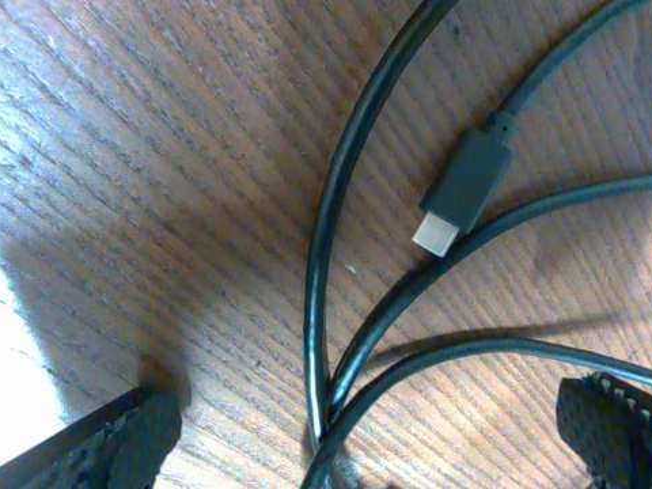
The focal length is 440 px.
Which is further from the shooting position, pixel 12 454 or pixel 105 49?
pixel 12 454

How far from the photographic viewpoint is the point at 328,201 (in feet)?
0.287

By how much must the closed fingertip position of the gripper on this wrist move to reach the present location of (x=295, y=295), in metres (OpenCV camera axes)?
(-0.011, -0.023, 0.002)

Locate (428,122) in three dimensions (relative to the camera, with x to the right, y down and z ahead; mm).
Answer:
(21, -25, 90)

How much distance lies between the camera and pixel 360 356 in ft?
0.342

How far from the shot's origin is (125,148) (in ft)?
0.249

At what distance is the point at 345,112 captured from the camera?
84 millimetres

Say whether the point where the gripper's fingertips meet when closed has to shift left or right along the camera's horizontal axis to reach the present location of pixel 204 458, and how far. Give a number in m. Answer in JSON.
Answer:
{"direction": "left", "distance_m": 0.033}

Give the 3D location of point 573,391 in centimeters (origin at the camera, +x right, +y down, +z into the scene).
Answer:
(5.2, 3.1, 8.9)

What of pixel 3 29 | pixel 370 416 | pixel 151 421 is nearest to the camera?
pixel 3 29

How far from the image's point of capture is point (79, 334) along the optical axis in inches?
3.39

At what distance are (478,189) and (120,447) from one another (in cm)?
8.3

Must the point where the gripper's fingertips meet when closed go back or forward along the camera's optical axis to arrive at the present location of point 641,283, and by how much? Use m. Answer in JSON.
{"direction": "forward", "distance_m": 0.037}

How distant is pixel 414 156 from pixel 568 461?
63 millimetres

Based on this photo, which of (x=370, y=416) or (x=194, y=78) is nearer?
(x=194, y=78)

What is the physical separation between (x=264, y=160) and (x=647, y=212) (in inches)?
4.32

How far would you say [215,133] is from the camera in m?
0.079

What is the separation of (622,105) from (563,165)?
21 mm

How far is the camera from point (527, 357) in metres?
0.128

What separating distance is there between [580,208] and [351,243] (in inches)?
2.53

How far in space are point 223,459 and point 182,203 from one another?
0.217 feet

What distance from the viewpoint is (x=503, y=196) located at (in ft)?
0.337

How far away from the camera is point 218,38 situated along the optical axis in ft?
0.240

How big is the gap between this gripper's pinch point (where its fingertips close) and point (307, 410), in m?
0.016

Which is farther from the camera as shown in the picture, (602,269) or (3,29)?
(602,269)

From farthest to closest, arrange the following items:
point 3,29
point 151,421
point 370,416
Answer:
point 370,416 → point 151,421 → point 3,29

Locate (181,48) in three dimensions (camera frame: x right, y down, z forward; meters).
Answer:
(-0.023, -0.032, 0.072)
